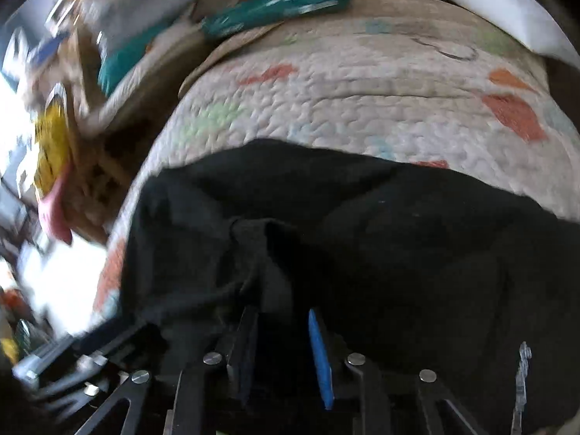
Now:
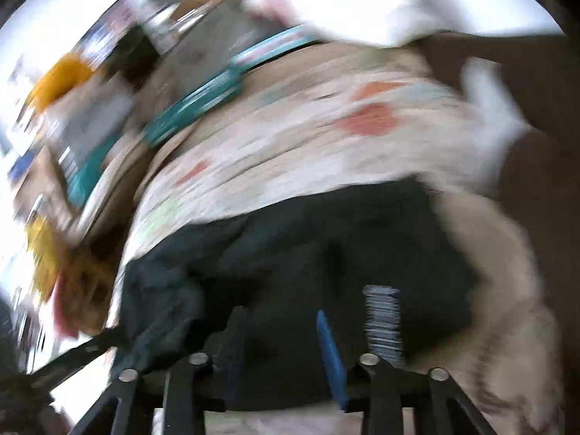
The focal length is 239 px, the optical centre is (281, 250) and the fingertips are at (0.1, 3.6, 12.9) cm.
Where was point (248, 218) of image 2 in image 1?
[390, 170]
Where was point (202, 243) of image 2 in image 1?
[290, 176]
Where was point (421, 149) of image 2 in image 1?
[567, 185]
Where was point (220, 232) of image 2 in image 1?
[326, 171]
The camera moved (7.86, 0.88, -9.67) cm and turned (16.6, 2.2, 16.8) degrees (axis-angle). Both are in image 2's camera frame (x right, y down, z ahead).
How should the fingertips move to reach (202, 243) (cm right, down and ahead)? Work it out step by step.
In image 1: (290, 176)
Lens distortion: small
Without the rotation = (290, 176) rotated by (-16.6, -2.2, -16.8) degrees = (270, 248)
Parallax in x = 270 - 202 = 68 px
Pixels from centre = 270 - 281 = -11 px
Depth = (focal length · move right - pixels from centre · move ahead) / parallax = (239 · 7.86 - (-11) · (-9.67)) / 68 = (1878.54 - 106.37) / 68 = 1772.17 / 68 = 26.1 cm
Right of the camera ≈ -8.9 cm
Down from the camera ≈ -0.8 cm
Offset = (right, down, depth) - fingertips = (-8.9, -0.8, 26.1) - (0.1, 3.6, 12.9) = (-9.0, -4.4, 13.2) cm
Would the fingertips close on that exact spot? no
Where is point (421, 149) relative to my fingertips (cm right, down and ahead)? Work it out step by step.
In image 1: (567, 185)
Lens distortion: too large to triangulate
Depth ≈ 22.2 cm
Right of the camera ≈ 16.1 cm
Down from the camera ≈ -11.6 cm
Offset = (right, down, depth) - fingertips = (16.1, -11.6, 22.2) - (0.1, 3.6, 12.9) = (16.0, -15.2, 9.3) cm
Would the fingertips close on that exact spot? no
